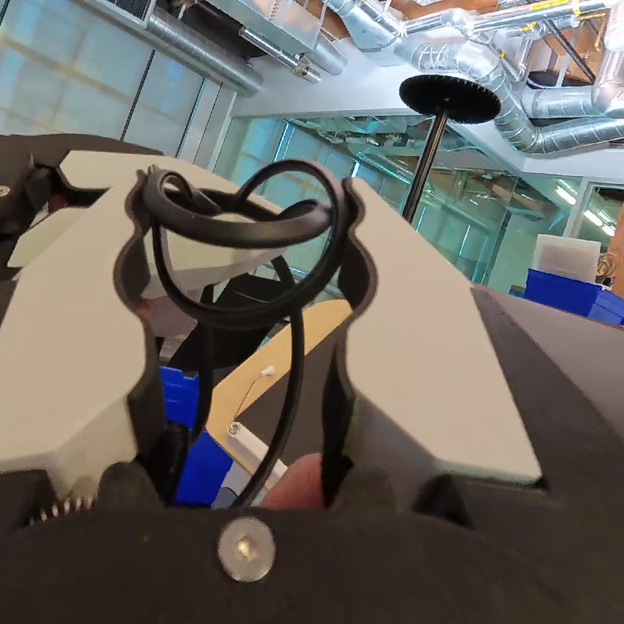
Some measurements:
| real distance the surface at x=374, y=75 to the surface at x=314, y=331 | 12.6 ft |
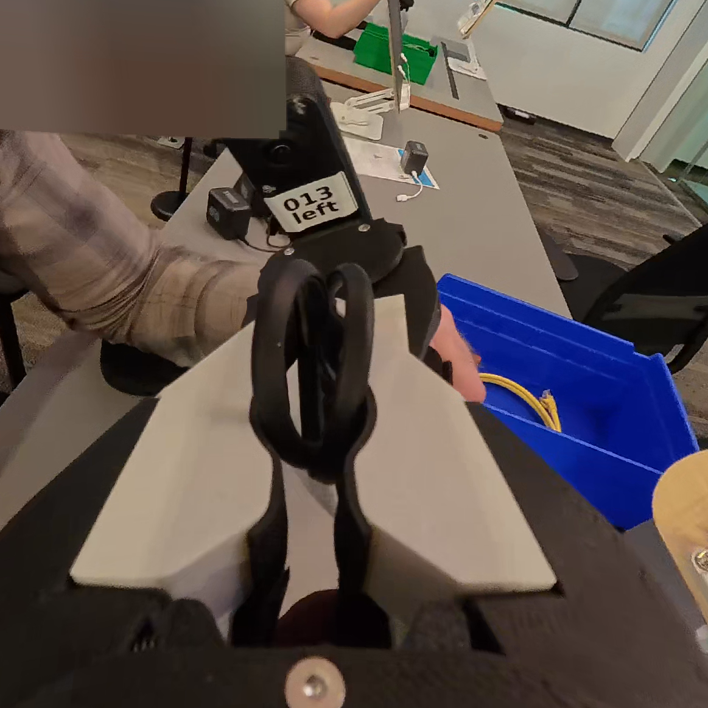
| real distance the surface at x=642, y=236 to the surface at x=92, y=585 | 12.9 ft |
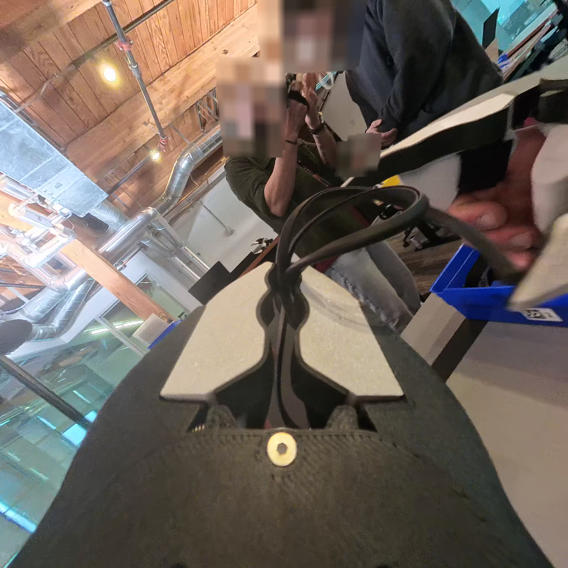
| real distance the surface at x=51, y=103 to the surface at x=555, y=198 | 11.0 ft |
